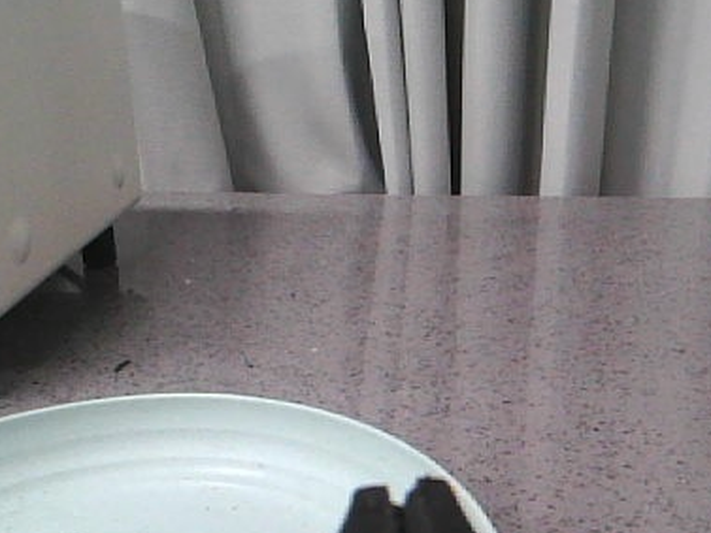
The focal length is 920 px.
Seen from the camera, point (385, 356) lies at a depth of 41 centimetres.
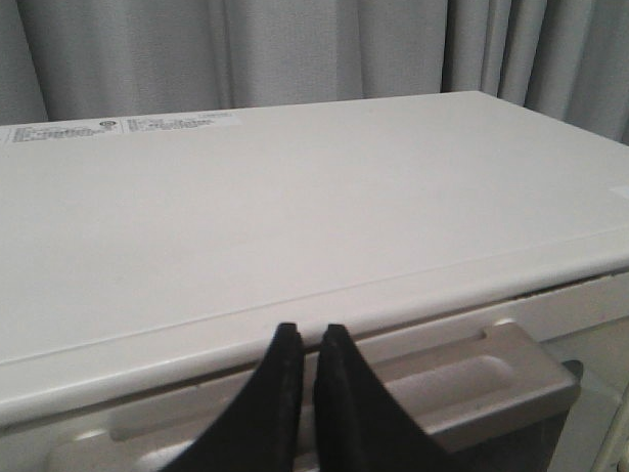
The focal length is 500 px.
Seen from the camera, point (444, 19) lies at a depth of 52 centimetres.
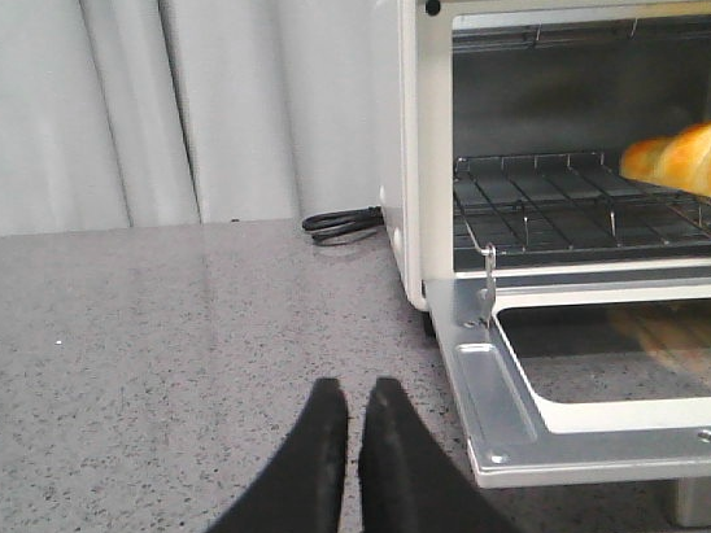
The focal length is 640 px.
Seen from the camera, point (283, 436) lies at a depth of 31 centimetres.
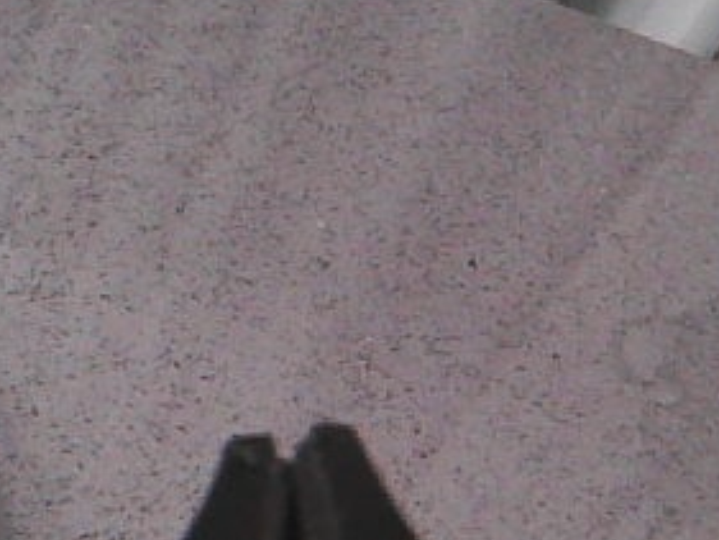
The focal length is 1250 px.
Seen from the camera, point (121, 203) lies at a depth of 49 centimetres.
